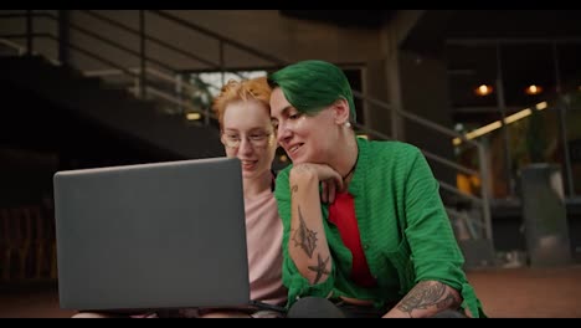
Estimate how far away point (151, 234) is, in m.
1.155
